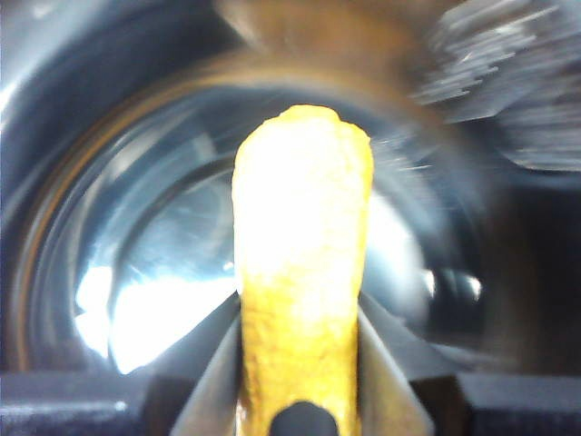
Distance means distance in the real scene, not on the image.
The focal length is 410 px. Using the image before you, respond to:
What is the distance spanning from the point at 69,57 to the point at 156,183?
58 millimetres

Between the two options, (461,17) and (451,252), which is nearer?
(461,17)

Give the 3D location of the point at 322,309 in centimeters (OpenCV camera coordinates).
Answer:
(0.6, 2.2, 9.9)

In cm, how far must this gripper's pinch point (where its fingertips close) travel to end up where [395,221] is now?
7.9

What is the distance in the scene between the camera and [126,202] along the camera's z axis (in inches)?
6.77

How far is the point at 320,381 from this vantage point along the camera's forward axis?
0.328 ft

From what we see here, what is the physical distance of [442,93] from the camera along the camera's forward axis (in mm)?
146

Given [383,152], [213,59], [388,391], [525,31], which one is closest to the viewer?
[388,391]

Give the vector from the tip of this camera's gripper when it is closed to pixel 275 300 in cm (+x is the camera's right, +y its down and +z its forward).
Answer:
(-0.5, -0.6, -3.5)

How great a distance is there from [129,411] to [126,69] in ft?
0.378

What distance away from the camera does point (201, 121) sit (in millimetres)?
164

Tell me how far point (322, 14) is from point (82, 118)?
0.293 ft

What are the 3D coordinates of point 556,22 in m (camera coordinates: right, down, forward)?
(0.070, -0.053, 0.111)

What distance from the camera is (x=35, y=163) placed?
0.457ft

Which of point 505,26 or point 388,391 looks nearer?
point 388,391

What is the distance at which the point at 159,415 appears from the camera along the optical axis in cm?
7.2

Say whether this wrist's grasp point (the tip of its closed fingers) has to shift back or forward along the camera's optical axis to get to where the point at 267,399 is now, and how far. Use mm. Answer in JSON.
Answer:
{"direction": "back", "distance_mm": 33}

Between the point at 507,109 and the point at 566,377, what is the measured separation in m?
0.100

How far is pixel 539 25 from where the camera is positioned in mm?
114

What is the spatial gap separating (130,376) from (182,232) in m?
0.123

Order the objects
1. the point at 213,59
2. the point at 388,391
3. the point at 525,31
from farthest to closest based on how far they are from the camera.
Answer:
the point at 213,59 → the point at 525,31 → the point at 388,391

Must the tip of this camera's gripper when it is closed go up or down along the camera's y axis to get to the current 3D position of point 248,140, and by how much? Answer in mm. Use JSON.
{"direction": "up", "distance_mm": 45}

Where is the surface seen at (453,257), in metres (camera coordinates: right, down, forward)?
(0.070, 0.018, 0.185)

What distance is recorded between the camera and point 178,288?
0.190 meters

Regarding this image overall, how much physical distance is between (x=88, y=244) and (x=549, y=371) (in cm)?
18.9

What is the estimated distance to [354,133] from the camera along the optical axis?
0.102 metres

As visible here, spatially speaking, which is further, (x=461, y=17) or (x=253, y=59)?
(x=253, y=59)
